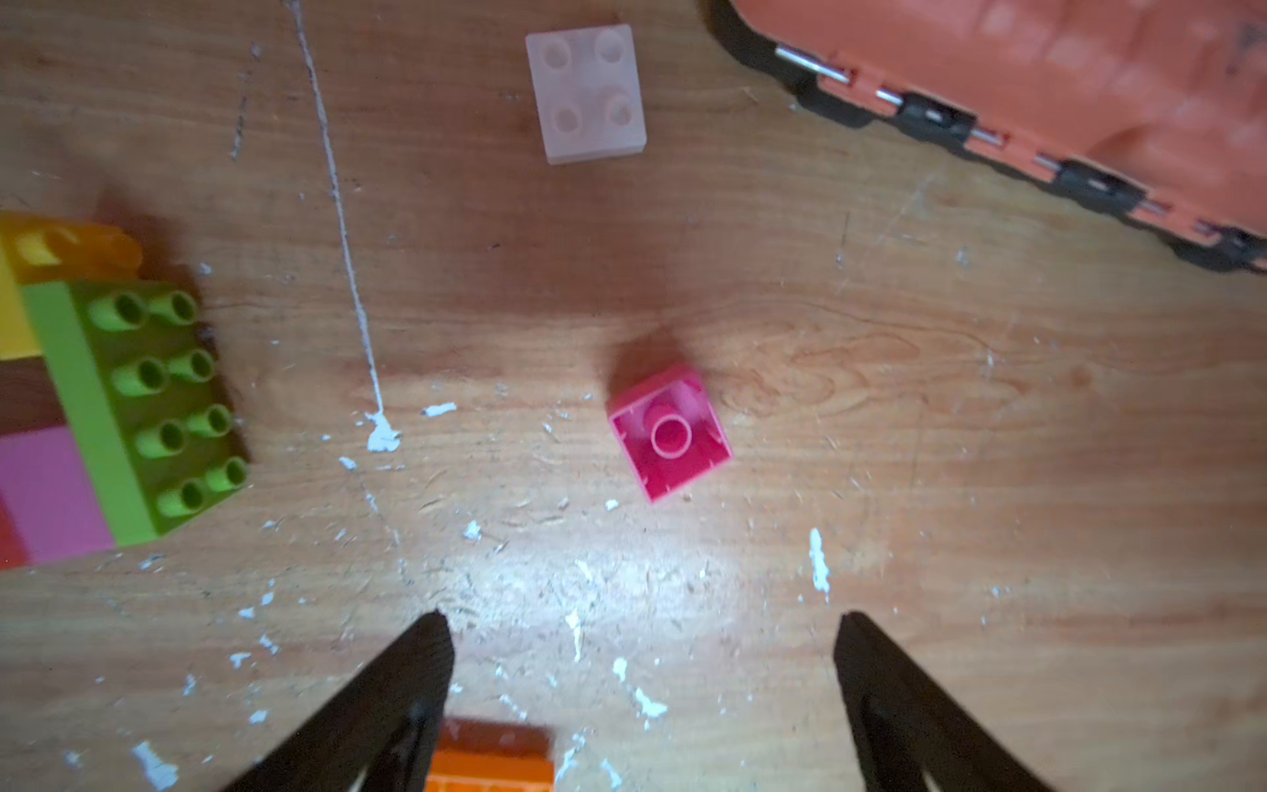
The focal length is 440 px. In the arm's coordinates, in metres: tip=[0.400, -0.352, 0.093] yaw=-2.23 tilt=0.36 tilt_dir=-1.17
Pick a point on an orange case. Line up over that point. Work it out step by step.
Orange case: at (1027, 90)
Where the gripper would land: (605, 494)
Error right in the picture ≈ 0.107 m
Error up in the picture ≈ 0.117 m
Picture right, in the arm's axes = (cos(yaw), sin(yaw)) = (cos(-2.23), sin(-2.23)) = (-0.612, -0.790)
Picture up, in the arm's axes = (-sin(yaw), cos(yaw)) = (0.790, -0.612)
Move = error right * picture right + error up * picture up = 0.107 * (-0.612, -0.790) + 0.117 * (0.790, -0.612) = (0.027, -0.156) m
Goal = tip + move = (0.400, -0.352) + (0.027, -0.156) = (0.427, -0.508) m
Length of the move = sqrt(0.027^2 + (-0.156)^2) = 0.158 m
Lined up already (within 0.02 m)? 0.158 >= 0.02, so no
